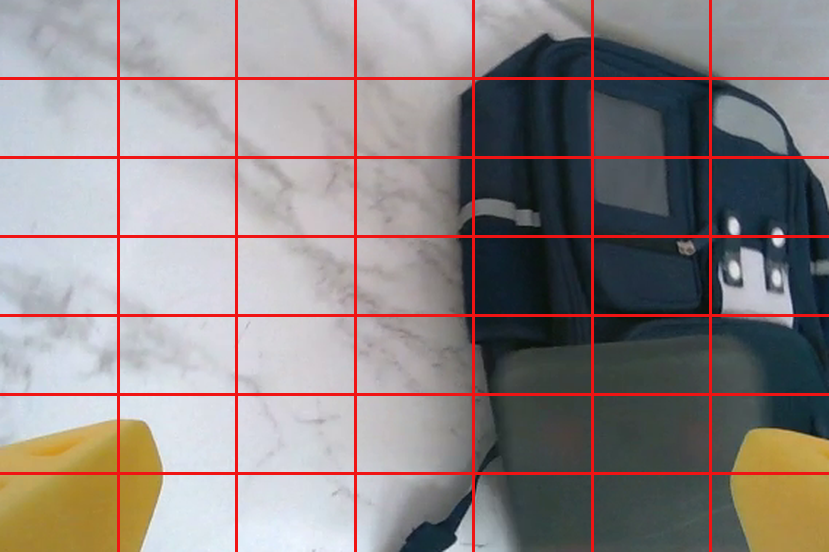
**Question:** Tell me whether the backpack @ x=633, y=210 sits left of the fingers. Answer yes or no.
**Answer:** no

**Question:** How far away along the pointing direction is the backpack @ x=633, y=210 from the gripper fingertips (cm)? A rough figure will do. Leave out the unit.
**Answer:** 31

